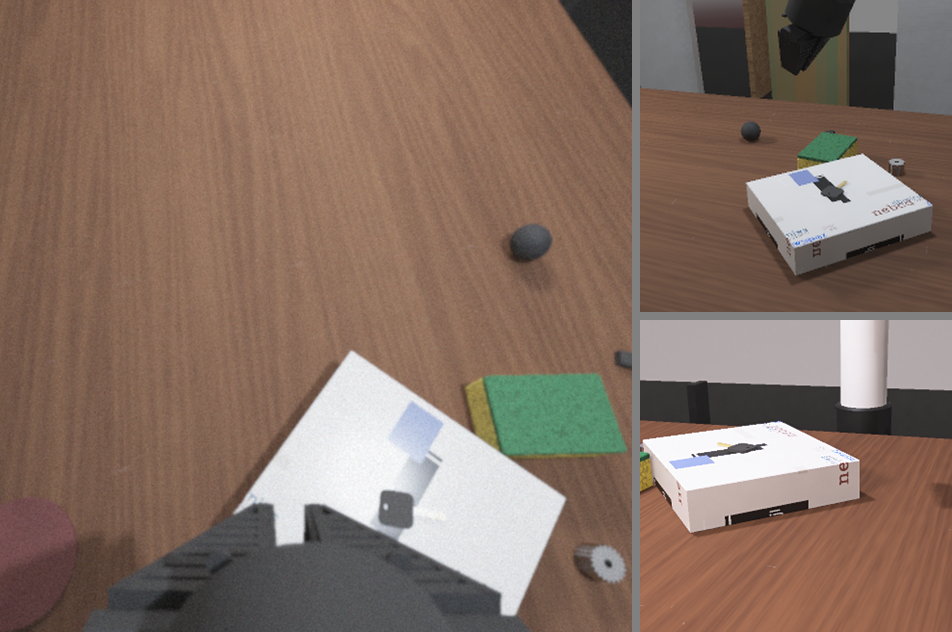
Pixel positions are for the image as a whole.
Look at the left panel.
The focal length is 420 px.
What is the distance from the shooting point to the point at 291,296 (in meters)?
0.432

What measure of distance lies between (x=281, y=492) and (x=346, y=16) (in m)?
0.667

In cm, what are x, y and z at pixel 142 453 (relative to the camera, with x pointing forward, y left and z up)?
(34.9, 15.6, -12.2)

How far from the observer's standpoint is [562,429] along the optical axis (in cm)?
37.3

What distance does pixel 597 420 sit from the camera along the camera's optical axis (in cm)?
38.1

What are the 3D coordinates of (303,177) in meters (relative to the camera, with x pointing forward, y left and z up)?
(0.499, 0.021, 0.165)

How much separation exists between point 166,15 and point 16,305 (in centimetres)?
49.4

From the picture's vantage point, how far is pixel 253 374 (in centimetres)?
39.2

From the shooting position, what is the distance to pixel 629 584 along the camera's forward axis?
14.54 inches

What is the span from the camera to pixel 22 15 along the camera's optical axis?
22.12 inches

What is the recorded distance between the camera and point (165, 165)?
48.1cm

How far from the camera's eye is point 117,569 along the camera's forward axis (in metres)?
0.312

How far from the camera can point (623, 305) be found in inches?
18.87

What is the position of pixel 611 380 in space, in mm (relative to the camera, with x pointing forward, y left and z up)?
(442, -273, -61)
